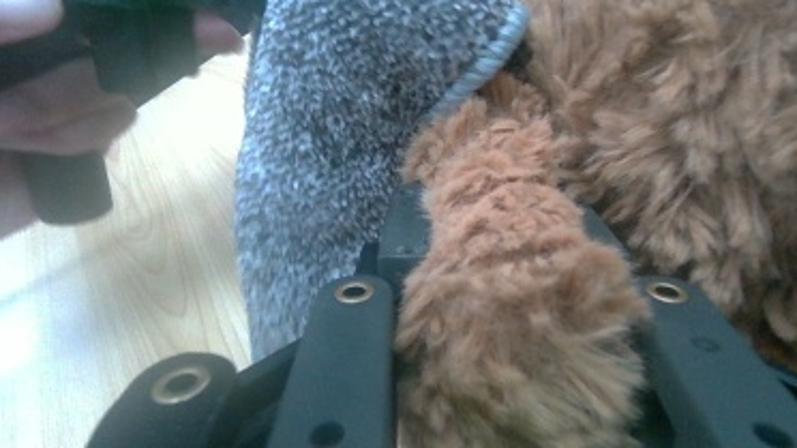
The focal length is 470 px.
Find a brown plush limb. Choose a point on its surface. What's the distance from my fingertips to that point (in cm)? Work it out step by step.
Where the fingertips would meet: pixel (479, 217), depth ≈ 11.2 cm
Brown plush limb: pixel (504, 341), depth ≈ 6.5 cm
Ahead = object depth - fingertip depth = 6.5 - 11.2 = -4.7 cm
Right of the fingertips ≈ 0.0 cm
Down from the fingertips ≈ 1.5 cm
Total distance = √(ahead² + right² + down²) = √((-4.7)² + 0.0² + 1.5²) = 4.9 cm
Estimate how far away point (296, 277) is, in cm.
12.7
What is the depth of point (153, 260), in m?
0.24
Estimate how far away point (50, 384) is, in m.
0.21
